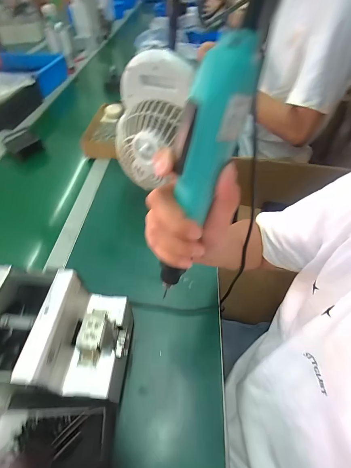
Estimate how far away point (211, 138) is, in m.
0.182
